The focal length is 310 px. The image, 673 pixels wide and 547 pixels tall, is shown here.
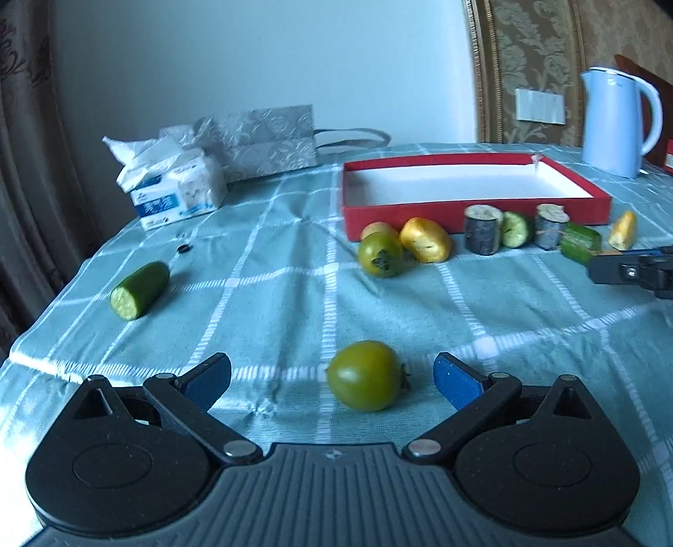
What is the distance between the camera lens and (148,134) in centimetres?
74.0

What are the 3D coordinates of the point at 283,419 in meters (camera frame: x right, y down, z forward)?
(-0.025, 0.070, 0.147)

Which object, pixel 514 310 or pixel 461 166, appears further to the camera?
pixel 461 166

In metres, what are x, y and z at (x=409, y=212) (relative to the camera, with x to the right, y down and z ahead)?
(0.066, -0.060, 0.266)

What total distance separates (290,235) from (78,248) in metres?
0.845

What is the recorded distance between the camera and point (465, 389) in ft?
0.331

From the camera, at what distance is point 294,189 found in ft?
1.485

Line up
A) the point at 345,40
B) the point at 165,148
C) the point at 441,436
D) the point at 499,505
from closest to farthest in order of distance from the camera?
the point at 499,505 < the point at 441,436 < the point at 165,148 < the point at 345,40

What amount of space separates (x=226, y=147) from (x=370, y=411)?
1.664 feet

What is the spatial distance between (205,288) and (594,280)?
1.007 ft

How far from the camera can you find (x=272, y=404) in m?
0.155

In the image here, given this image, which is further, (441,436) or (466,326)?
(466,326)

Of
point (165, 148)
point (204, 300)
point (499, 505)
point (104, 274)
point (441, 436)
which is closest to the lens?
point (499, 505)

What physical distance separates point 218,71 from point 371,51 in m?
0.406

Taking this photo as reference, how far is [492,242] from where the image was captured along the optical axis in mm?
239

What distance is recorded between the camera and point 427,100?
2.332 ft

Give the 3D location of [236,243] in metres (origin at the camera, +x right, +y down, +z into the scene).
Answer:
(-0.104, -0.039, 0.326)

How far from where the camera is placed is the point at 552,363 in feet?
0.466

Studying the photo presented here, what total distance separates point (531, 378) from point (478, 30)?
0.802 m

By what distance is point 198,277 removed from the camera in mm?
280

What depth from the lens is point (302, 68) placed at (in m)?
0.673

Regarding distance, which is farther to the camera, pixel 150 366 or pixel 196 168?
pixel 196 168

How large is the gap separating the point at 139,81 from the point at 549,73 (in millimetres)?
1160
